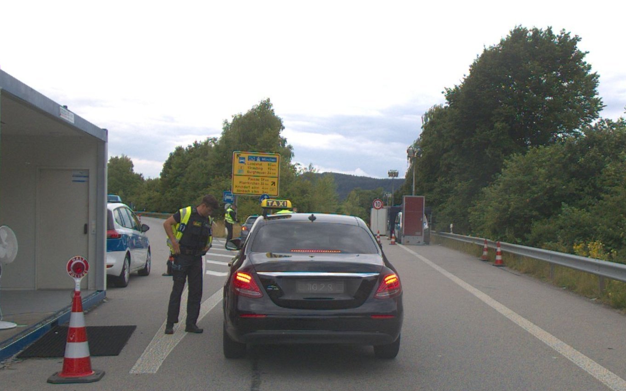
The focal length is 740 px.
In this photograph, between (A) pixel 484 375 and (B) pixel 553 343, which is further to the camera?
(B) pixel 553 343

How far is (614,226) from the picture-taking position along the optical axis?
20.1 metres

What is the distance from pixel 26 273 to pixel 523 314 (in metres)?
8.24

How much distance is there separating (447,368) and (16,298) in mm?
7990

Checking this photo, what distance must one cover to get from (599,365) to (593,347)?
3.63 feet

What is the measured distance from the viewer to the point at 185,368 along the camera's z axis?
7213 mm

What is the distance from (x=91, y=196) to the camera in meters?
13.1

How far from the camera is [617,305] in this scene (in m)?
13.1

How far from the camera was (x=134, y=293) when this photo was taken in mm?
13856

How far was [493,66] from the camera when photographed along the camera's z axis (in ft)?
138

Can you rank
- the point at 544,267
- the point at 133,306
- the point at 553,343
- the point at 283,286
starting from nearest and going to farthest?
the point at 283,286 → the point at 553,343 → the point at 133,306 → the point at 544,267

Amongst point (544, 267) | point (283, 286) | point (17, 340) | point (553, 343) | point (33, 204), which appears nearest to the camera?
point (283, 286)

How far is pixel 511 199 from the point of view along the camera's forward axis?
2517cm

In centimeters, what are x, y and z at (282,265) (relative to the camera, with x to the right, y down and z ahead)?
(-28, 62, 694)

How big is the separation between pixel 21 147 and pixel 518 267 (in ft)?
48.8

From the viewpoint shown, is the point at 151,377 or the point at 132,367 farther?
the point at 132,367

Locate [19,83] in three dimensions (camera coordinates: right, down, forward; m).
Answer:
(-3.00, -1.09, 7.78)

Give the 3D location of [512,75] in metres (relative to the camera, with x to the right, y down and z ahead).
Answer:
(11.49, -6.59, 42.50)

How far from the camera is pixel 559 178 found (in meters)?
24.7

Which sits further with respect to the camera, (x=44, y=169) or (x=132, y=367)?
(x=44, y=169)

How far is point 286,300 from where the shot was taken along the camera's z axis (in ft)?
22.4

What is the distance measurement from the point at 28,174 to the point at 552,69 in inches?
1410

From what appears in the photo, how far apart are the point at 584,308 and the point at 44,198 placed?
30.8 ft
